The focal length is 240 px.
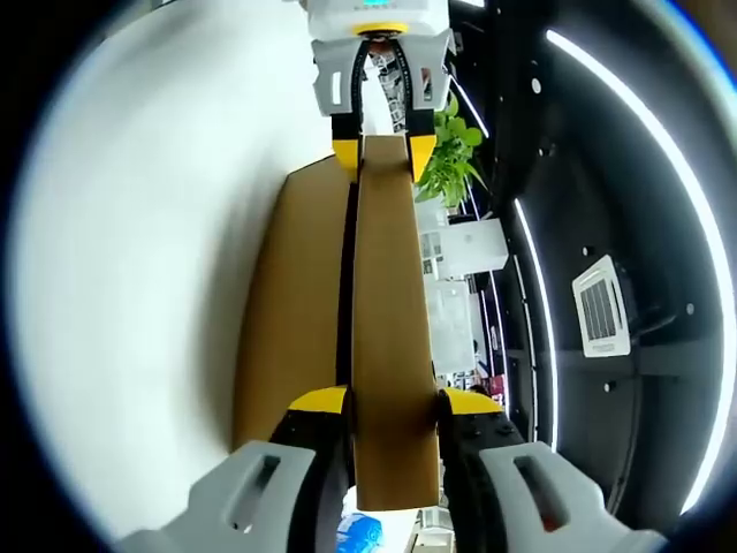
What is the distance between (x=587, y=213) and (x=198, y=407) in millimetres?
3122

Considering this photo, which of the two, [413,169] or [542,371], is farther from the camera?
[542,371]

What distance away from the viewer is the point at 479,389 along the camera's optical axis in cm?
282.9

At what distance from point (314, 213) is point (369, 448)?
0.605ft

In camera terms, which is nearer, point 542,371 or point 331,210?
point 331,210

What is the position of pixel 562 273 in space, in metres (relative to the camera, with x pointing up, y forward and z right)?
(0.105, 2.764, 2.447)

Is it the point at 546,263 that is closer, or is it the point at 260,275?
the point at 260,275

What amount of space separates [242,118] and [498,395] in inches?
141.19

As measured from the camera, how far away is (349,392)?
0.352 ft

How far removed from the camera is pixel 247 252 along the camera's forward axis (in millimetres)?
185

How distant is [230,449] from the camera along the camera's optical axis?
11.8 cm

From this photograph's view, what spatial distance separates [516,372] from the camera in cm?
477.7

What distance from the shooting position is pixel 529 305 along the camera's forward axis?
164.31 inches

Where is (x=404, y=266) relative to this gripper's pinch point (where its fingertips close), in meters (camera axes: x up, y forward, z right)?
(0.064, 0.012, -0.001)

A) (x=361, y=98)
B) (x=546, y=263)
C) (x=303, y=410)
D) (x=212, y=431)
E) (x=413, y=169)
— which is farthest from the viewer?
(x=546, y=263)

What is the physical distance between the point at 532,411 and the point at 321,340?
5.277m

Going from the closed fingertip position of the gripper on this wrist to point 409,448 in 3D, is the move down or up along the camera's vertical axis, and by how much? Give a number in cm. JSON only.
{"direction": "down", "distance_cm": 2.4}

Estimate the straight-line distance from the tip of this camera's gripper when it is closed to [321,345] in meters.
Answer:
0.057

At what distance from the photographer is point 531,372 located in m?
3.973

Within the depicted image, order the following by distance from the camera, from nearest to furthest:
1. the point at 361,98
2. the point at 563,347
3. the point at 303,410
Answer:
1. the point at 303,410
2. the point at 361,98
3. the point at 563,347

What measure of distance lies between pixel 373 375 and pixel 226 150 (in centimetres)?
21.7

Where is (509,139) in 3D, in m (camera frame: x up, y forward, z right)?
(2.505, 3.381, 2.160)

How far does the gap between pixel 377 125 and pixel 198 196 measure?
936 mm

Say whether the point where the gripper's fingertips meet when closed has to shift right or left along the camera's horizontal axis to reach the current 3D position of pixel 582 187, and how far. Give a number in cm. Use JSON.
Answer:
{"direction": "right", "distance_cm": 218.6}

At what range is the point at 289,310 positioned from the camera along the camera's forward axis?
0.162 meters

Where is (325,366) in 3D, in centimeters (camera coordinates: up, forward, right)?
(-5.1, 13.6, -3.7)

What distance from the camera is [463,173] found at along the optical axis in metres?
0.651
